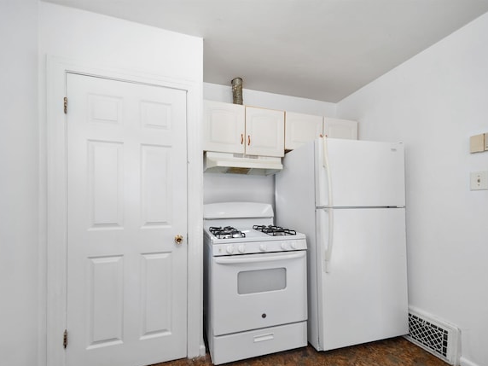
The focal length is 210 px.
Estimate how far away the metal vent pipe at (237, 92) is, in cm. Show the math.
Edge pixels: (236, 77), (237, 104)
Real size ≈ 29.2 cm
Size in pixels = √((237 - 236)² + (104 - 77)²) = 27 px
Depth = focal length × real size / size in pixels = 210 × 29.2 / 27 = 227.1 cm
